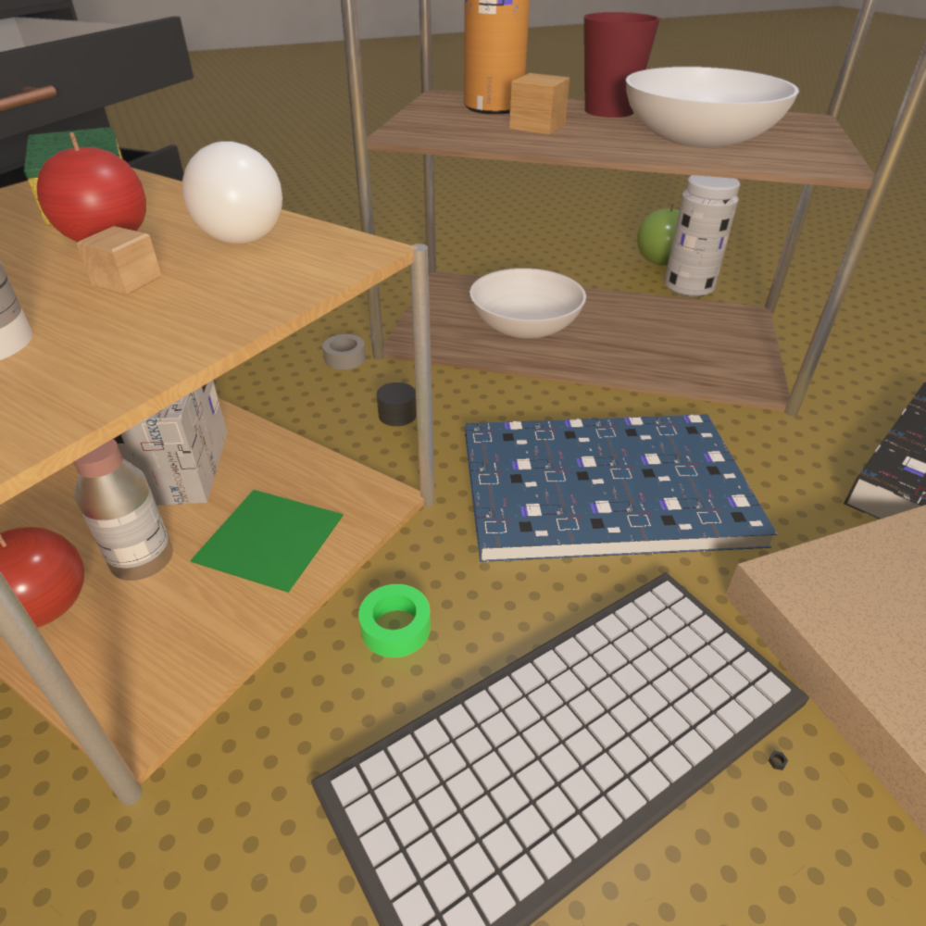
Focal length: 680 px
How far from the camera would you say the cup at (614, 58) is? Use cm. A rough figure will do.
about 69 cm
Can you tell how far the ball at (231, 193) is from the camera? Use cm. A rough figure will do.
about 42 cm
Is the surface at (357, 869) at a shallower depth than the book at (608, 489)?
yes
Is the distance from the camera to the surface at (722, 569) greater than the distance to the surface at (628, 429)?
no
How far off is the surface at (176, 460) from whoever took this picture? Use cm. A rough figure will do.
about 57 cm
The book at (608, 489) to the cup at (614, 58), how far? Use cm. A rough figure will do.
about 44 cm
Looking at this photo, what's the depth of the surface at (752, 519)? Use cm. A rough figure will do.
about 57 cm
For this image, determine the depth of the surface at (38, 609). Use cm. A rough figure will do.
about 47 cm
